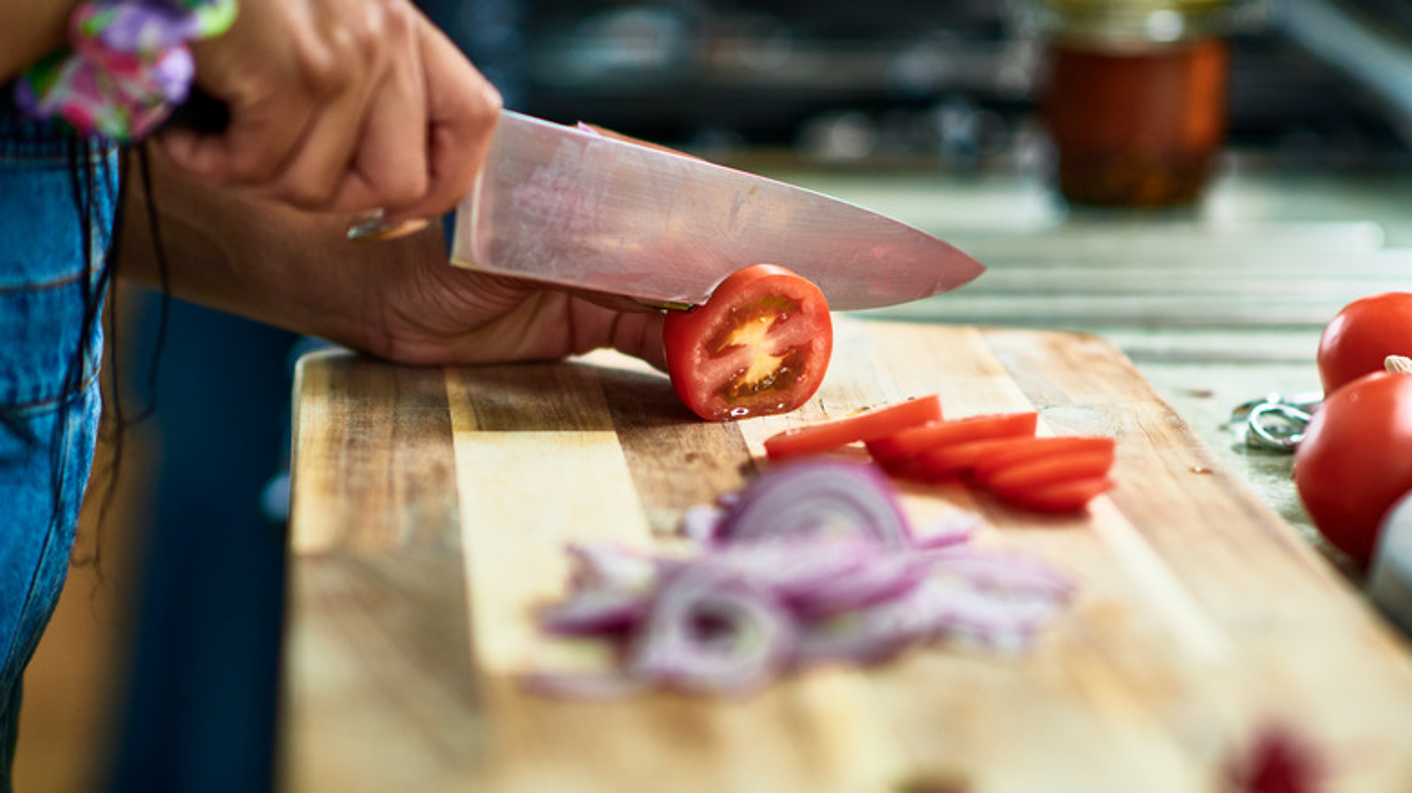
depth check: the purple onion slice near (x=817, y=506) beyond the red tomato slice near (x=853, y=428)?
No.
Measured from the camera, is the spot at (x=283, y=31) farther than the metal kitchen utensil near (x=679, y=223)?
No.
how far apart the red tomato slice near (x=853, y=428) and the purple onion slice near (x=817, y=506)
Roughly 0.120 m.
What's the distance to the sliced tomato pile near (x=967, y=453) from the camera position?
I'd estimate 0.817 m.
